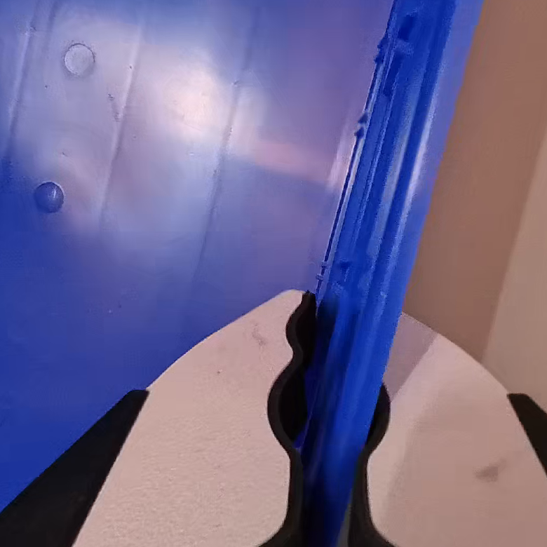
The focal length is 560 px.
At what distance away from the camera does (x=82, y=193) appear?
0.640 ft

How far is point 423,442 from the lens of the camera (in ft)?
0.266

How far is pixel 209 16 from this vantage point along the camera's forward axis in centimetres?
18.9

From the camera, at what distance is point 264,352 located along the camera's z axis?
10.4 cm

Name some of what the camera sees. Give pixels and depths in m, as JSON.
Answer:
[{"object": "blue bin", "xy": [92, 114], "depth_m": 0.194}]

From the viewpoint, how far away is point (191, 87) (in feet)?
0.621

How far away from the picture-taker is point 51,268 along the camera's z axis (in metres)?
0.197
